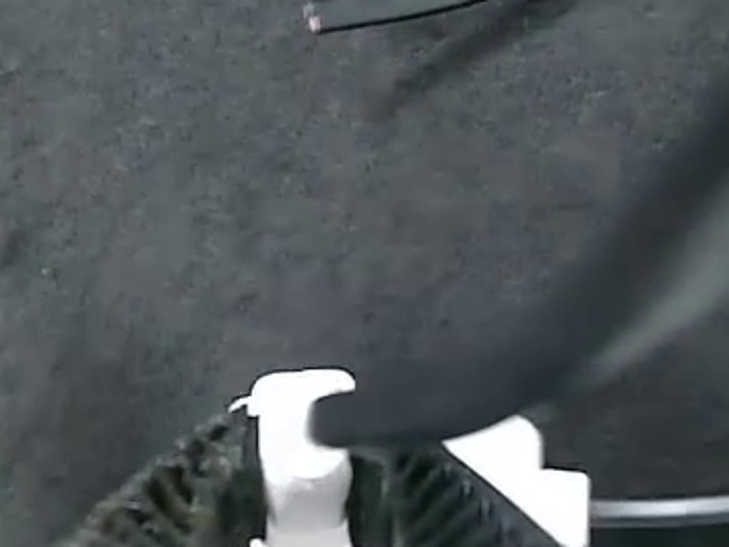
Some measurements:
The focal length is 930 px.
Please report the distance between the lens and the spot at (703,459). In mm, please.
132 millimetres
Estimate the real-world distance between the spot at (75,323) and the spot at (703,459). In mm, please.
104 millimetres
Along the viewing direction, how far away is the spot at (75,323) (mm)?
161 millimetres
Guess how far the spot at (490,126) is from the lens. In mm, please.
145 millimetres
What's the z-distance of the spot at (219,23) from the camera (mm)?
160 millimetres
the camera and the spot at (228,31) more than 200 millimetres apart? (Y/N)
N
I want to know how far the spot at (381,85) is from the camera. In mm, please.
151 millimetres
